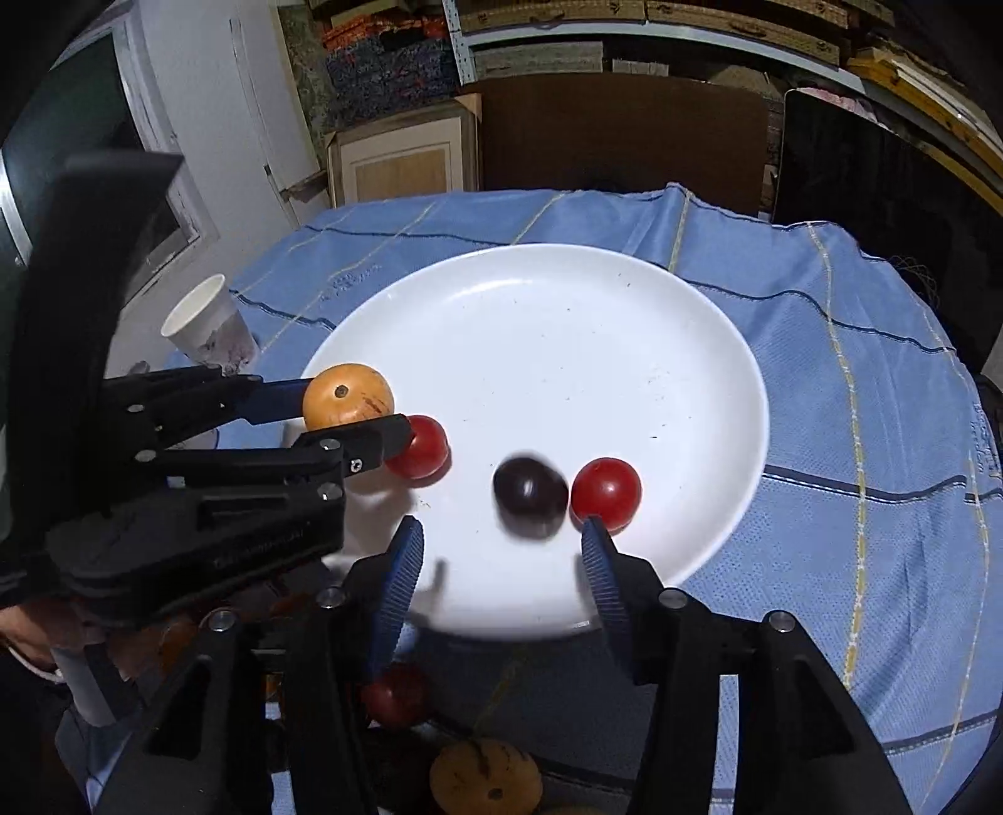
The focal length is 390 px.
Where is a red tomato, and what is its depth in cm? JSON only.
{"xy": [605, 493], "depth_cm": 14.6}
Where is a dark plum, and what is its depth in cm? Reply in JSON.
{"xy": [529, 494], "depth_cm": 14.3}
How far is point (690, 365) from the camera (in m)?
0.201
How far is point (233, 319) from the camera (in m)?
0.253
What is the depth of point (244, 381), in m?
0.142
